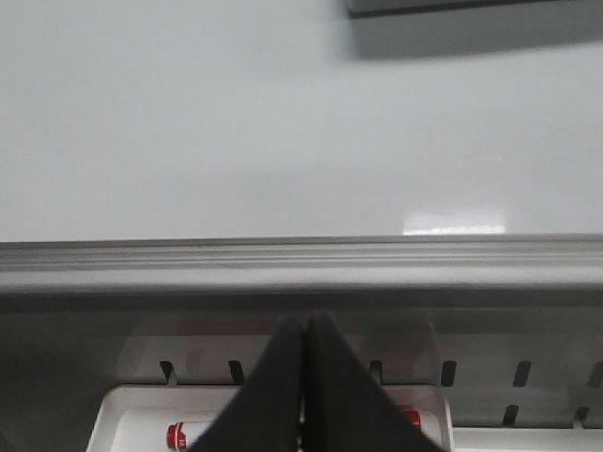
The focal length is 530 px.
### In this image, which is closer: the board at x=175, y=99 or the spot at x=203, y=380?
the board at x=175, y=99

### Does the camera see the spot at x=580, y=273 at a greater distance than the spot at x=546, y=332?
no

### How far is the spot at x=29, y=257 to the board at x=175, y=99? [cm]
8.4 cm

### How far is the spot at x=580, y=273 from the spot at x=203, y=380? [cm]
21.2 cm

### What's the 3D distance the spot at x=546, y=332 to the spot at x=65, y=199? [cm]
20.4 cm

